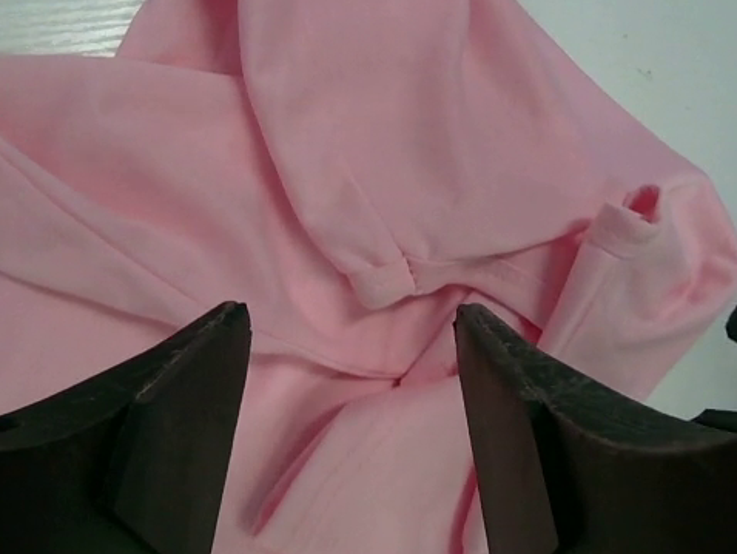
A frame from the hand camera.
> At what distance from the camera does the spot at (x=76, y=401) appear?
8.6cm.
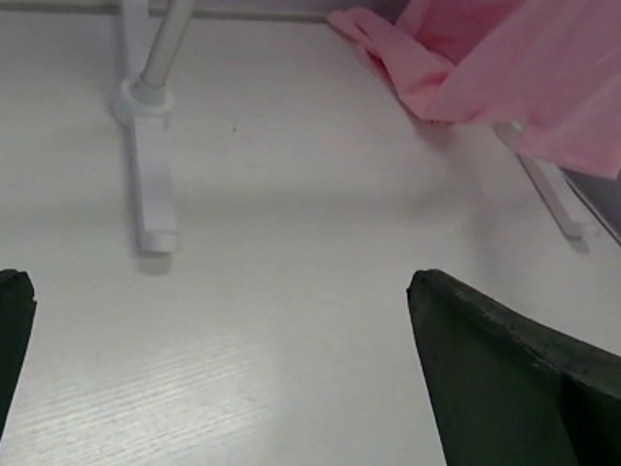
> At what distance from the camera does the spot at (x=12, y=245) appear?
46.9cm.
